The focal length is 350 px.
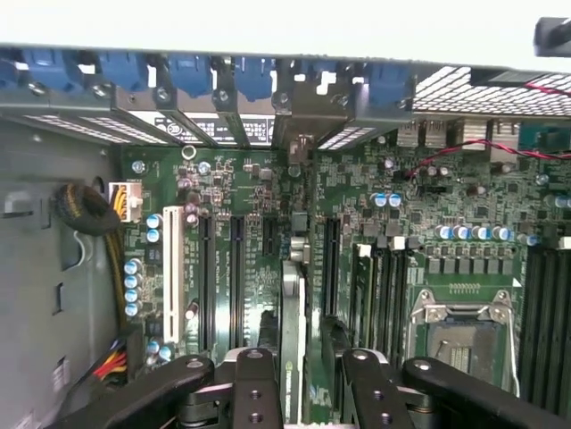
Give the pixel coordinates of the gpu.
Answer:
[293,331]

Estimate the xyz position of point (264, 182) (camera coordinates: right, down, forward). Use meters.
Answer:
(-0.013, -0.023, 0.229)

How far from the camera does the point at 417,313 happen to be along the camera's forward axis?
241 millimetres

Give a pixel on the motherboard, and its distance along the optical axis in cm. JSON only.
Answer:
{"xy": [241, 268], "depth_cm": 23.3}

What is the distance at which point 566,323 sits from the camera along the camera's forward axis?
9.77 inches

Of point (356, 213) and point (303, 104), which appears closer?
point (303, 104)

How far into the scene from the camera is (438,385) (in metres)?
0.090

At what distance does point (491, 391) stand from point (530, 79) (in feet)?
0.270

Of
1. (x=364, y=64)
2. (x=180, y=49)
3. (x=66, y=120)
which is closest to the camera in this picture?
(x=180, y=49)

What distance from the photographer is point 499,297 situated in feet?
0.799

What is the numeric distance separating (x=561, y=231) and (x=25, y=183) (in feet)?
1.033

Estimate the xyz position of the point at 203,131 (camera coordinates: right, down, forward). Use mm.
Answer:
(-39, -42, 169)

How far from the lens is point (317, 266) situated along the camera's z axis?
235 mm

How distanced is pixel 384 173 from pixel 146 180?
15.5 cm

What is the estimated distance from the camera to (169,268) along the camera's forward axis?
0.720ft

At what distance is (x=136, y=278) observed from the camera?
22.3cm

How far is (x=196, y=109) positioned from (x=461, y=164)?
0.187 m

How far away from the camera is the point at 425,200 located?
23.6 cm

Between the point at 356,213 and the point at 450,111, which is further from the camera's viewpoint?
the point at 356,213
